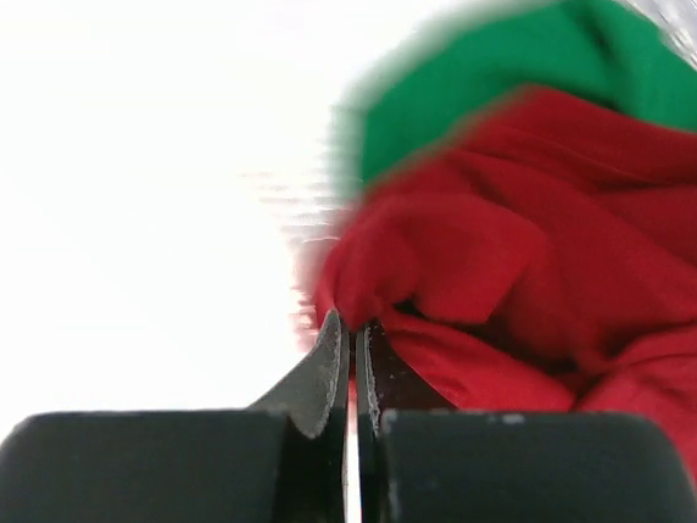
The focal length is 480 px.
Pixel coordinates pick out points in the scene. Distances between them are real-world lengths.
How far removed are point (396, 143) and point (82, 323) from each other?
0.257m

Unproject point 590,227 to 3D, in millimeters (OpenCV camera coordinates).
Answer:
(117, -16, 225)

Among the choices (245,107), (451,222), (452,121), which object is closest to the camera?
(451,222)

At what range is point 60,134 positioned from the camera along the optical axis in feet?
1.021

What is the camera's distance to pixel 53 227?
1.079 ft

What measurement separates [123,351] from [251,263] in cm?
12.1

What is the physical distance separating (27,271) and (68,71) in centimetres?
14.3

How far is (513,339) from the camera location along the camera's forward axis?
0.240 meters

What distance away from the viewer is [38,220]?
32.9 cm

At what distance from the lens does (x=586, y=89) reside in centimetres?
23.2

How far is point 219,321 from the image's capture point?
32.7cm

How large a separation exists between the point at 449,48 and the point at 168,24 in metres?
0.166

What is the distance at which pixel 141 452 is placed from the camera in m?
0.033

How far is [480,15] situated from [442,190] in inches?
3.93

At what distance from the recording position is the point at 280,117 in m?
0.286

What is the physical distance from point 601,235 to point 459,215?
7.1 cm

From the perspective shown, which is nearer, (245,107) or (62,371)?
(245,107)

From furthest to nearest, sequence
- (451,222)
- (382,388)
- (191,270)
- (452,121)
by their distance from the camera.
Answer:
(191,270) → (452,121) → (451,222) → (382,388)

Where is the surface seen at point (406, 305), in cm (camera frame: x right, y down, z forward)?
(2.8, 2.1, 22.8)

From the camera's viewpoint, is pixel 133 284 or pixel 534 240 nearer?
pixel 534 240

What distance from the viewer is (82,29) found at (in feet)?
0.958

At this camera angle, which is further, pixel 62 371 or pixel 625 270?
pixel 62 371

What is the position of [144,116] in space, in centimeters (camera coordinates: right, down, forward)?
(-12.8, -9.1, 29.9)
